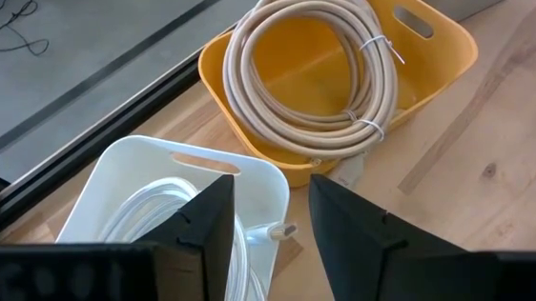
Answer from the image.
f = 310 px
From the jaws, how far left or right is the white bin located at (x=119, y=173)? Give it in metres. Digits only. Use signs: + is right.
-0.103

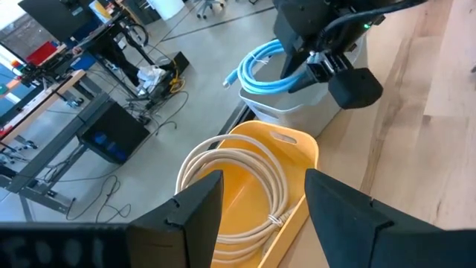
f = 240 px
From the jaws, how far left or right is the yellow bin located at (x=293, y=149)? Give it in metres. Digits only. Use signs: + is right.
0.062

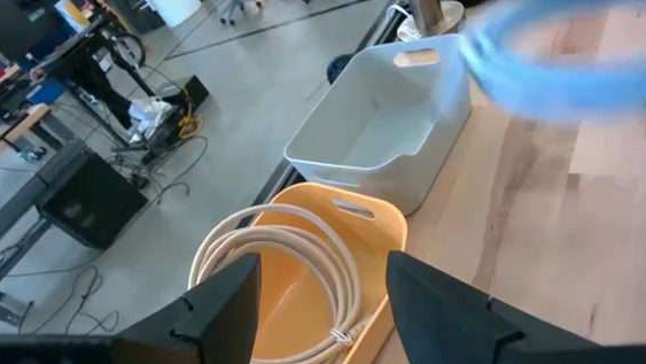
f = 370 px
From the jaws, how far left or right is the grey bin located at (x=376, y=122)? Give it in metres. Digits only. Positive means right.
0.108

